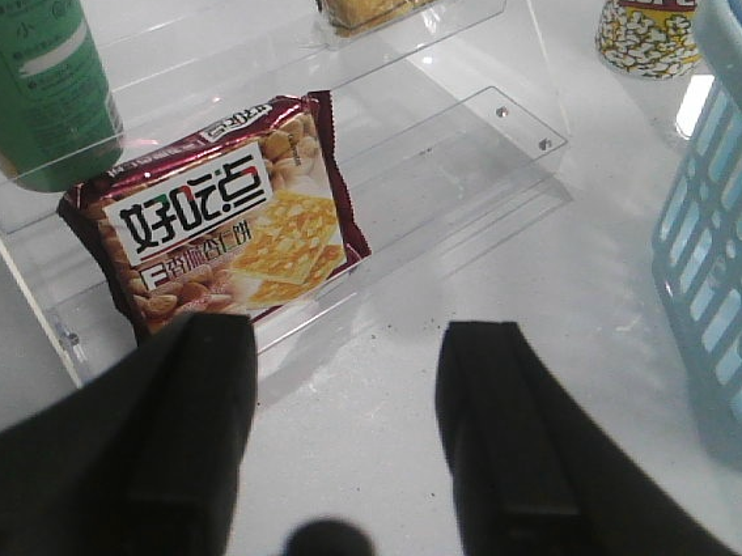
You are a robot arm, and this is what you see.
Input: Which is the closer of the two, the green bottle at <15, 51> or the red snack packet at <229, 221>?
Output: the green bottle
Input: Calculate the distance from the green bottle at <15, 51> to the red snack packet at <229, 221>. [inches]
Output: 5in
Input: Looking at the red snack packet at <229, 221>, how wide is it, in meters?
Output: 0.13m
